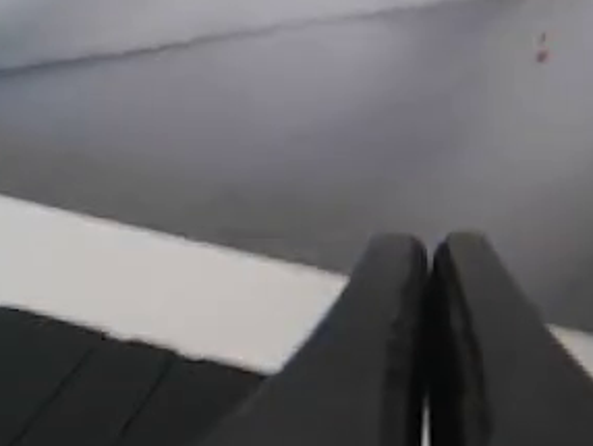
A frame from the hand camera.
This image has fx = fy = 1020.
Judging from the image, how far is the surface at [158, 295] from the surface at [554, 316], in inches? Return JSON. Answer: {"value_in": 20.3}
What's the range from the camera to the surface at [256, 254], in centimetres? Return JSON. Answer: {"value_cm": 109.7}
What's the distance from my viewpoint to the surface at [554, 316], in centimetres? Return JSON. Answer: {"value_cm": 107.4}
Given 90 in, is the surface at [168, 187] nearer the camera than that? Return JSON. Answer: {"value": true}
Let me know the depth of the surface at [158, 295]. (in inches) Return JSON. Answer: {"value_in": 27.9}
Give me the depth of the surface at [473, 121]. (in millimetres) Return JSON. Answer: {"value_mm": 998}
